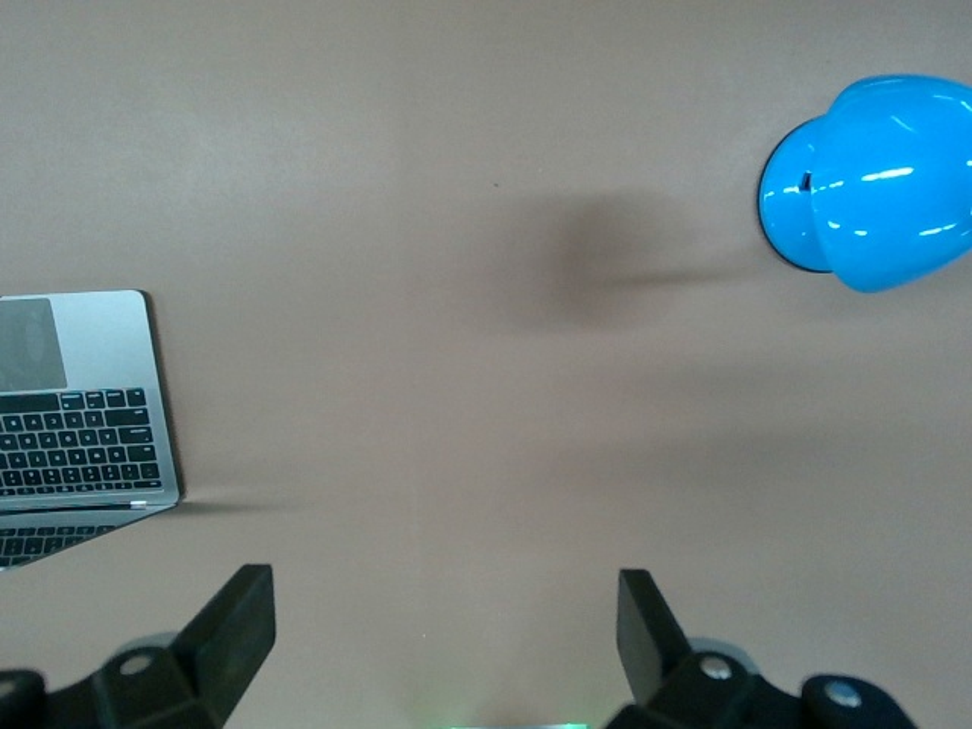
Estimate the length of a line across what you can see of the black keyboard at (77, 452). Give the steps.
True size ≈ 10.1 cm
Edges: (73, 393), (81, 493)
Size in pixels = √((81 − 73)² + (493 − 393)²) = 100 px
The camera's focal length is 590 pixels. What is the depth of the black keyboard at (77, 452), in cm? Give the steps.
Depth = focal length × true size / size in pixels = 590 × 10.1 / 100 = 59.6 cm
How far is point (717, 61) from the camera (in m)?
0.516
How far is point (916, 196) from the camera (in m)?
0.312
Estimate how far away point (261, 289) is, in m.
0.544
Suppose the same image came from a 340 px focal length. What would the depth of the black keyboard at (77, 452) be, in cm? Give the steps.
Depth = focal length × true size / size in pixels = 340 × 10.1 / 100 = 34.3 cm
